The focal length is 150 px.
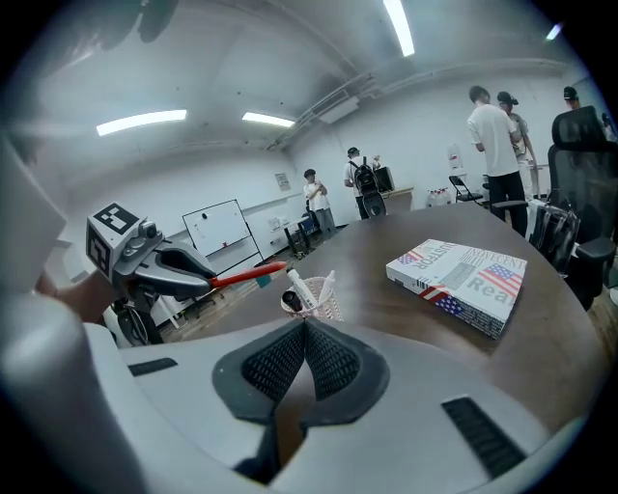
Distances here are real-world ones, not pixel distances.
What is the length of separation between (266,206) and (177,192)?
6.986ft

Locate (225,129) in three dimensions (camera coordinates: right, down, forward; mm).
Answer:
(-1776, -2502, 2446)

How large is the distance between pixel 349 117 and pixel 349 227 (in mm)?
3688

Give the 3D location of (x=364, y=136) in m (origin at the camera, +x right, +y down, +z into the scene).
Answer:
(1.376, -2.591, 2.901)

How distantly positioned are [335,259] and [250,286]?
2561 millimetres

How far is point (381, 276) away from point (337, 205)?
13.066 ft

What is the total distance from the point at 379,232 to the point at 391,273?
1.335 ft

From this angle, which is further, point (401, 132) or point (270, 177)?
point (270, 177)

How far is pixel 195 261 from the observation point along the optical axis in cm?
19.0

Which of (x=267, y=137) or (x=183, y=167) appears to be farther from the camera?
(x=267, y=137)

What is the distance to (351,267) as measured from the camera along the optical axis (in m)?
0.451

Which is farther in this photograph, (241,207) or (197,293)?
(241,207)

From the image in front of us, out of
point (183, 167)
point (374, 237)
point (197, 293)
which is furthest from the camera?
point (183, 167)

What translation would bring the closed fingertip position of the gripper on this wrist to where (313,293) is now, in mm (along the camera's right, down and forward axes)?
(19, 39, 158)

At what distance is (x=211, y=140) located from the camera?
2.555 m

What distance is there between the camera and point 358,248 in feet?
1.891

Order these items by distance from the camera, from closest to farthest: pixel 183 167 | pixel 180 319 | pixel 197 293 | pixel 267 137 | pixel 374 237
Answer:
pixel 197 293 → pixel 374 237 → pixel 180 319 → pixel 183 167 → pixel 267 137

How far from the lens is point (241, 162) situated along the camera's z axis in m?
3.330

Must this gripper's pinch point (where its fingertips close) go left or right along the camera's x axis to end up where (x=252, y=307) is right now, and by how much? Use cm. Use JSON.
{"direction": "left", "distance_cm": 16.1}

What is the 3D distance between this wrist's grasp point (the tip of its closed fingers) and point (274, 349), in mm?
41

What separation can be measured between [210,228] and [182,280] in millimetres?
3078

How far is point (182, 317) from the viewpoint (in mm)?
2180

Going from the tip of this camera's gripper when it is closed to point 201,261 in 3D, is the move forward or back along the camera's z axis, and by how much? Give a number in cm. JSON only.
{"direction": "forward", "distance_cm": 8.8}

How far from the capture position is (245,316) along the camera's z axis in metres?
0.375

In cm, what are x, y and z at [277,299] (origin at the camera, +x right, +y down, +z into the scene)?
(-8.8, 16.5, 41.6)

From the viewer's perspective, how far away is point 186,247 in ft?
0.666

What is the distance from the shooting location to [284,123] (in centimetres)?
265.8
